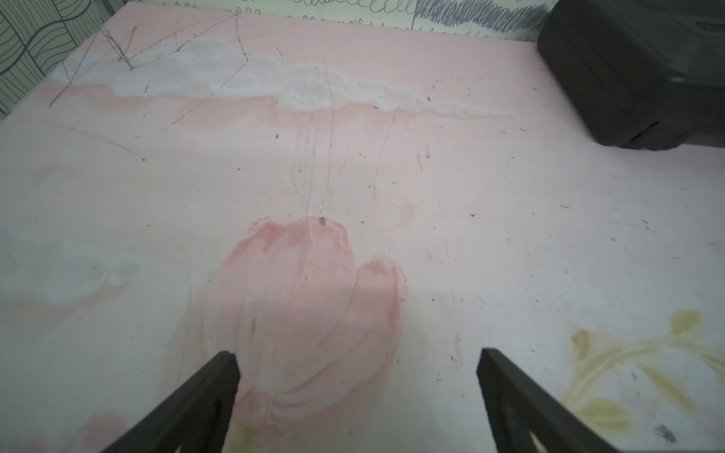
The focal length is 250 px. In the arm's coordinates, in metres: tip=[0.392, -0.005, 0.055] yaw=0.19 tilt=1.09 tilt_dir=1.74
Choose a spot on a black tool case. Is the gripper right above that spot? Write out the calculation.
Black tool case: at (633, 55)
Going straight down, the gripper lands at: (354, 379)
Error right in the picture ≈ 0.229 m
Error up in the picture ≈ 0.216 m
Picture right, in the arm's axes = (cos(yaw), sin(yaw)) = (cos(0.19), sin(0.19)) = (0.982, 0.189)
Picture up, in the arm's axes = (-sin(yaw), cos(yaw)) = (-0.189, 0.982)
Move = error right * picture right + error up * picture up = 0.229 * (0.982, 0.189) + 0.216 * (-0.189, 0.982) = (0.184, 0.255) m
New position = tip + move = (0.392, -0.005) + (0.184, 0.255) = (0.576, 0.250) m
Distance to move = sqrt(0.184^2 + 0.255^2) = 0.314 m
Lined up (within 0.02 m)? 0.314 >= 0.02, so no
